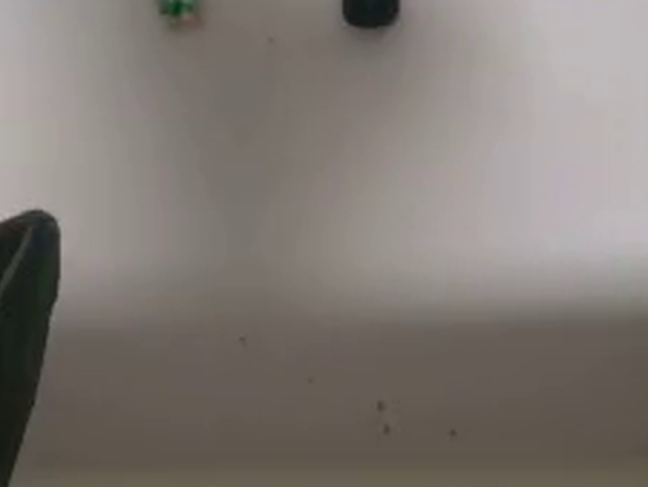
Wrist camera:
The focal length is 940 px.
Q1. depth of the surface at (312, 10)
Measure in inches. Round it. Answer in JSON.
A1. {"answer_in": 15}

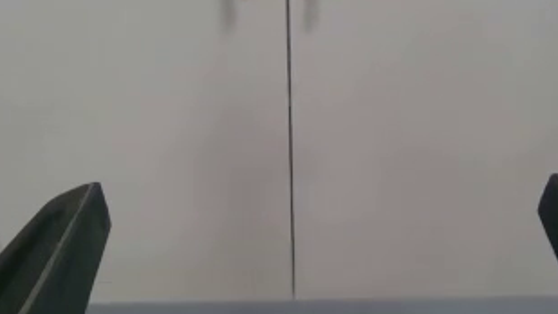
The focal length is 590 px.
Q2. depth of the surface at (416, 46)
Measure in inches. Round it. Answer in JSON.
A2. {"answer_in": 25}

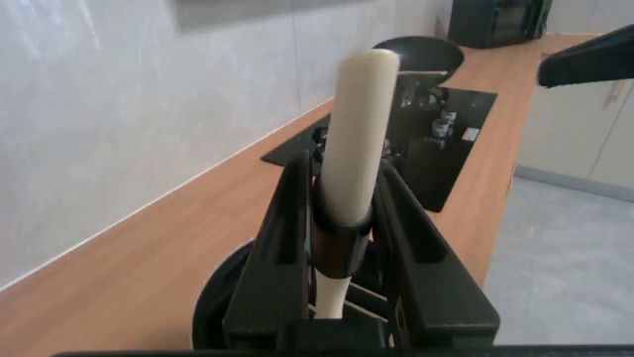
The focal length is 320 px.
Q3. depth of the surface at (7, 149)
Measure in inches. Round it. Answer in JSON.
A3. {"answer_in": 18}

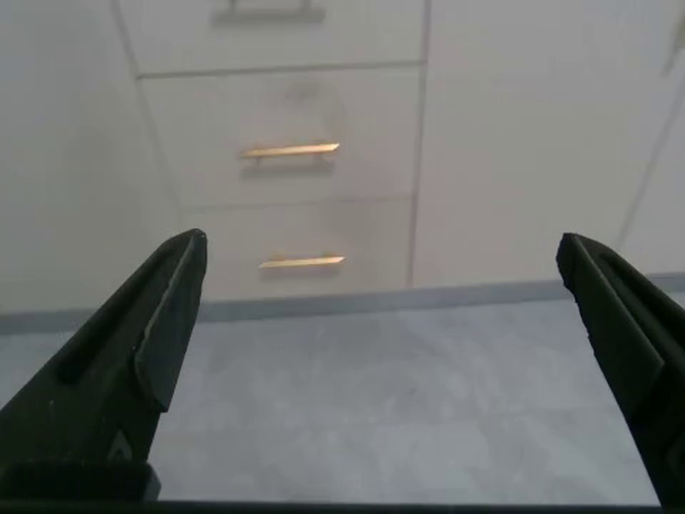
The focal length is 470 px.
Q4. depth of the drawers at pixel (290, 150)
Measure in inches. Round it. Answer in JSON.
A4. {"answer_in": 28}

